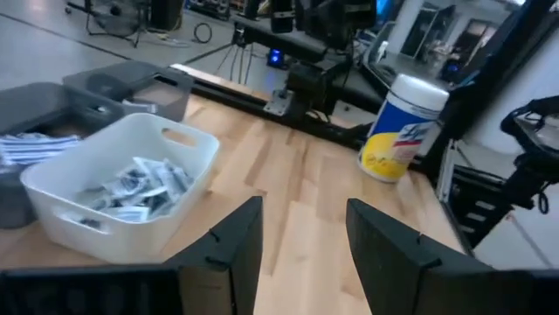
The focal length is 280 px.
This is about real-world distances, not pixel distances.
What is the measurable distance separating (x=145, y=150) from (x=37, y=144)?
13.5cm

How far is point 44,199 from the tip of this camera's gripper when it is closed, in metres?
0.283

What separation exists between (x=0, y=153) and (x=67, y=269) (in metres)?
0.469

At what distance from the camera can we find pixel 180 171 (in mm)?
404

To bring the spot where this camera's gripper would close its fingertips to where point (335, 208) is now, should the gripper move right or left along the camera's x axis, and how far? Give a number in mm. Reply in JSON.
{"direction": "right", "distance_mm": 86}

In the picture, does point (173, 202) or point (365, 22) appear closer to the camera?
point (173, 202)

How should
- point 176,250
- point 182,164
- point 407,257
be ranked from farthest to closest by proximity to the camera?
point 182,164 → point 176,250 → point 407,257

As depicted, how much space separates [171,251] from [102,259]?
7.2 centimetres

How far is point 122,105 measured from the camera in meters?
0.439

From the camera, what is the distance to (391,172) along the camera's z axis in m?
0.593

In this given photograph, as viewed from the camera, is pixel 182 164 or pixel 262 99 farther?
pixel 262 99

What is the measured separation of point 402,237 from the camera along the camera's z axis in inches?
2.90

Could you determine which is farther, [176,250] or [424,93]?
[424,93]

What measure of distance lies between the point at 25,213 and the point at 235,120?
441 millimetres

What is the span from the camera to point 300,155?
63.5cm

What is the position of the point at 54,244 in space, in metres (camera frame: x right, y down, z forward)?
(-0.251, 0.092, 0.308)

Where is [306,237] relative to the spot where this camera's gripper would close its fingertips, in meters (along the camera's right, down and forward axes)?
(0.026, 0.096, 0.316)

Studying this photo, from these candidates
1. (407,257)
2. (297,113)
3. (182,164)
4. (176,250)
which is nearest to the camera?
(407,257)

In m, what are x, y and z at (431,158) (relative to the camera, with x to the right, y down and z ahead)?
(0.367, -0.005, 0.689)

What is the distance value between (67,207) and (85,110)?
24.5cm

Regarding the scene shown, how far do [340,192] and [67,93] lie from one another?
19.71 inches

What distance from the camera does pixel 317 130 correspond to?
71.7 cm

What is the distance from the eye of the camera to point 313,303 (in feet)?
1.109

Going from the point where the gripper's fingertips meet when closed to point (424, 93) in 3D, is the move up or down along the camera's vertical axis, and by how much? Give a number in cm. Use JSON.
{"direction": "up", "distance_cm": 13.9}

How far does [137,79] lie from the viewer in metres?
0.530

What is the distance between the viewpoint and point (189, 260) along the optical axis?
0.199 ft

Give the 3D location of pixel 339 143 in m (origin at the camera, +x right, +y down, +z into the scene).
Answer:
(0.147, -0.044, 0.730)
